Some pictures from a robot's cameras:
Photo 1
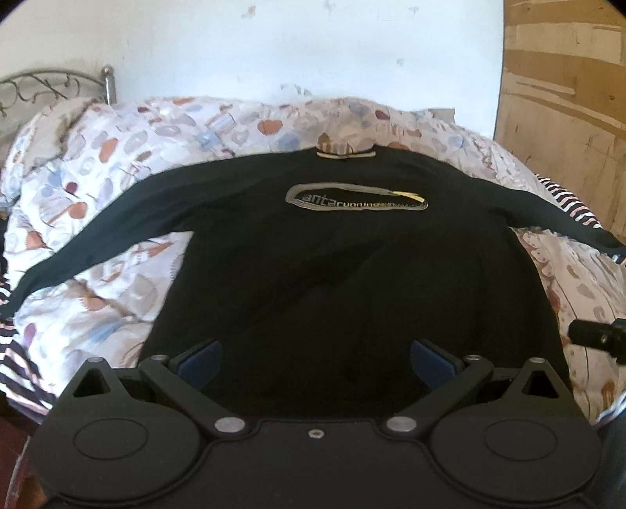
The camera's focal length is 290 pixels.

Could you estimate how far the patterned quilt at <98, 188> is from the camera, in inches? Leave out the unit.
18.7
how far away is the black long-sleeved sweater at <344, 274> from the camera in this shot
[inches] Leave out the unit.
11.9
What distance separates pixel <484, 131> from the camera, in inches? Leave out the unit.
52.8
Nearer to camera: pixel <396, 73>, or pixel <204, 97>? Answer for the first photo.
pixel <204, 97>
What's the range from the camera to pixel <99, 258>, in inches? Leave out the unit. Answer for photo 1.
14.9
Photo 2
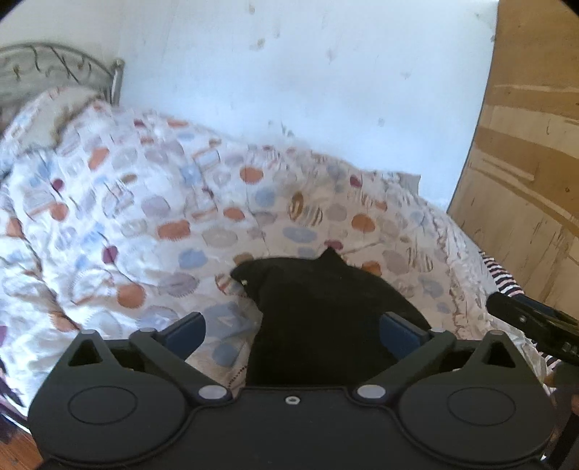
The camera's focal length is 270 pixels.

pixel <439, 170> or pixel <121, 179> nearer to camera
pixel <121, 179>
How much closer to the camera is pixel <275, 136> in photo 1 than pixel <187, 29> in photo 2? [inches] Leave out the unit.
20.4
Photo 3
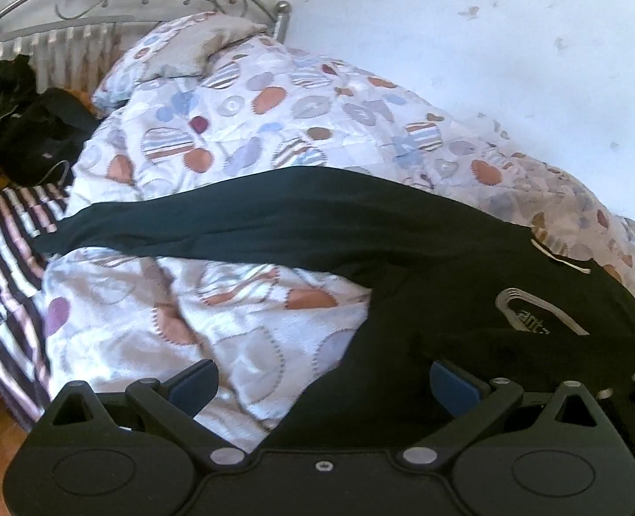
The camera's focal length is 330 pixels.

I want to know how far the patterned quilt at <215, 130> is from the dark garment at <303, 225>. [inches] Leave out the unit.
10.8
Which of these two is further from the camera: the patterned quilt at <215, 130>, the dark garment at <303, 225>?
patterned quilt
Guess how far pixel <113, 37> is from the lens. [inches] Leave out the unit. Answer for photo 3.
30.9
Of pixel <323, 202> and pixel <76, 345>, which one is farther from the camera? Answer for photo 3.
pixel <323, 202>
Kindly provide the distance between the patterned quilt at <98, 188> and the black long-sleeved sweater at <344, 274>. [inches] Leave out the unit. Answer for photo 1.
21.6
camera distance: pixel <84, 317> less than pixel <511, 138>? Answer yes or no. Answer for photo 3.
Yes
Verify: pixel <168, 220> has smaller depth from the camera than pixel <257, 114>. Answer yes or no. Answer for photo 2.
Yes
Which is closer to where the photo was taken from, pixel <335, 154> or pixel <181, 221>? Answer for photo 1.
pixel <181, 221>
